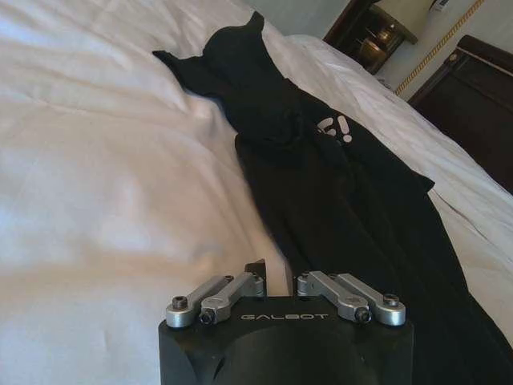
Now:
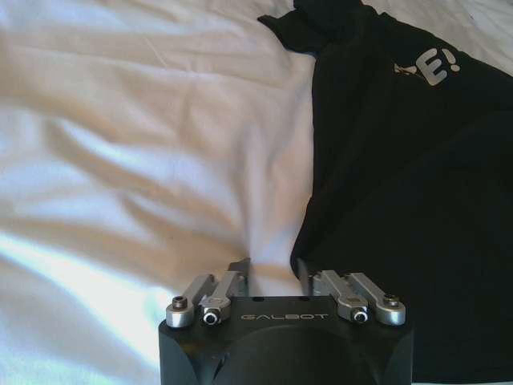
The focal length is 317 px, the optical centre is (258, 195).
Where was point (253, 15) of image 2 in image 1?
[148, 47]
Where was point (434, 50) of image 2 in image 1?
[331, 119]
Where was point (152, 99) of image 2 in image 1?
out of view
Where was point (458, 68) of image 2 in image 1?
[350, 139]
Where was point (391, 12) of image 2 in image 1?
[293, 80]
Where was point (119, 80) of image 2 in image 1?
out of view
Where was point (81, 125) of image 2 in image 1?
out of view
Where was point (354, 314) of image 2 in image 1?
moved
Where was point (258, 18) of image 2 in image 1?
[153, 52]
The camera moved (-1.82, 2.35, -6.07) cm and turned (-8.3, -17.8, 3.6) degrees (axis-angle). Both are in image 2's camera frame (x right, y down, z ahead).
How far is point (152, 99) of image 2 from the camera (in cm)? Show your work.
In image 1: out of view, so can't triangulate
Estimated depth ~ 25.5 cm
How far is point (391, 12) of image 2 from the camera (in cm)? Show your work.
In image 1: (293, 80)
Lens distortion: small
Corrected for the turn = (293, 80) rotated by (8.3, 17.8, -3.6) degrees = (396, 5)
Shift in y = 5 - 12 = -7 px, too small to triangulate
Estimated depth ~ 68.4 cm
